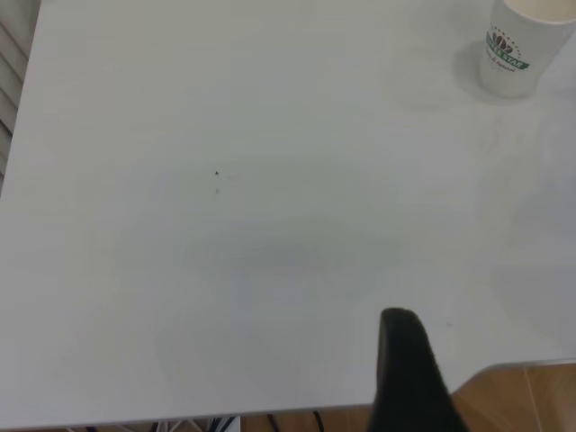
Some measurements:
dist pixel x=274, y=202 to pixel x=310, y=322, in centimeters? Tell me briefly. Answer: A straight line from pixel x=274, y=202 to pixel x=310, y=322 would be 12.5 centimeters long.
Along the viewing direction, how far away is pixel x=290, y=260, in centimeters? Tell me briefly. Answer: The distance between the lens and pixel x=290, y=260 is 51.9 centimeters.
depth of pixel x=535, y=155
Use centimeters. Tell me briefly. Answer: The camera sees pixel x=535, y=155 at a depth of 55.5 centimeters.
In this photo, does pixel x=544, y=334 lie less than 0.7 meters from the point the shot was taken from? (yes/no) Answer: Yes
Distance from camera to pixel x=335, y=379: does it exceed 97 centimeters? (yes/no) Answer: No
